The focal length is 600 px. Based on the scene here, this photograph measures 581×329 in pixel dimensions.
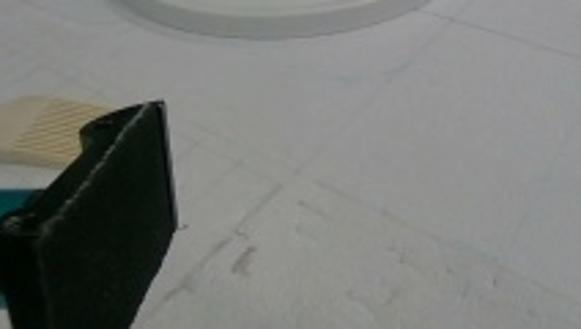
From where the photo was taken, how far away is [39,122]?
0.776ft

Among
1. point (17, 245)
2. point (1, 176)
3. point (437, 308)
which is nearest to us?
point (17, 245)

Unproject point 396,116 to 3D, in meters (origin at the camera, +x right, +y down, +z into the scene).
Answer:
(0.041, -0.019, 0.227)

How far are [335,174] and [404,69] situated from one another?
0.069m

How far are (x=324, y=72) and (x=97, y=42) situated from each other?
11.2cm

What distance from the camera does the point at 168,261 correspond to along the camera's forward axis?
0.185 metres

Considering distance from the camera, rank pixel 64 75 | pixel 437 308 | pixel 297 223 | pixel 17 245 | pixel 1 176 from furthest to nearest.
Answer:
pixel 64 75
pixel 1 176
pixel 297 223
pixel 437 308
pixel 17 245

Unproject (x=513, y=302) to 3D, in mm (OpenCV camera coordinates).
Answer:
(62, 38, 164)

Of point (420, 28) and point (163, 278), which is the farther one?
point (420, 28)

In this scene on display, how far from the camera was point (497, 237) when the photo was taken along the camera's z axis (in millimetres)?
181

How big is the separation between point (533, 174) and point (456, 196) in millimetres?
29

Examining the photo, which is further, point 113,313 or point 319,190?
point 319,190

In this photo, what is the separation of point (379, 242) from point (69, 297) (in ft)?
0.402

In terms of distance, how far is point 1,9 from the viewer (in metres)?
0.316

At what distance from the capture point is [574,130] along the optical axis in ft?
0.703

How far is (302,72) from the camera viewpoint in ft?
0.833

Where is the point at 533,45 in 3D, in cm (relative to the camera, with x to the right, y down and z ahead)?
(10.9, -5.3, 25.7)

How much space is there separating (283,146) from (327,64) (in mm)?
56

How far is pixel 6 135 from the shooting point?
0.764ft

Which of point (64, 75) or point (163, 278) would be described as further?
point (64, 75)

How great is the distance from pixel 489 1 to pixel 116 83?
0.183 meters

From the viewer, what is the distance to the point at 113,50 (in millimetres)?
278

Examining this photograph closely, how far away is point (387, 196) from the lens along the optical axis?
0.198 metres
